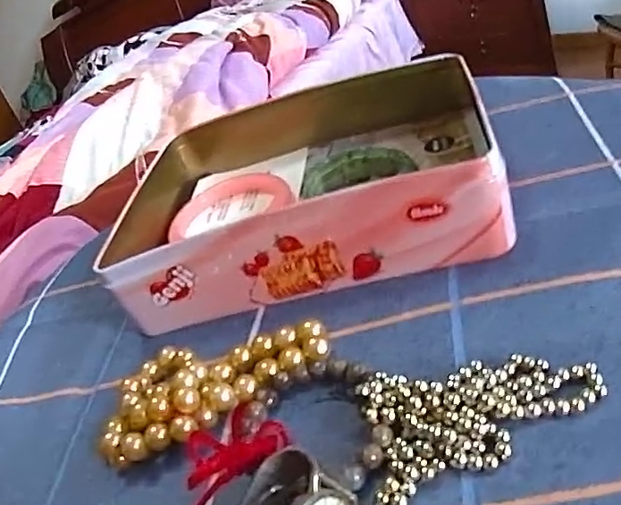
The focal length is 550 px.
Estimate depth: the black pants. I don't see any black pants in this image.
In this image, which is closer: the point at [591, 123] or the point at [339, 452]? The point at [339, 452]
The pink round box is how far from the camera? 35.1 centimeters
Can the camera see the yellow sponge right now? No
